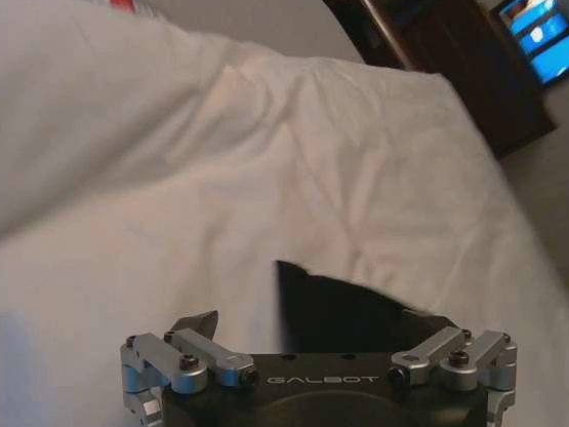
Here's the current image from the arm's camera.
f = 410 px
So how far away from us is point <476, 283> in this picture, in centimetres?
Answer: Approximately 62.9cm
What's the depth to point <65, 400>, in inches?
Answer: Approximately 6.9in
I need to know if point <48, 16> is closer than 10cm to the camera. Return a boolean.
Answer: False
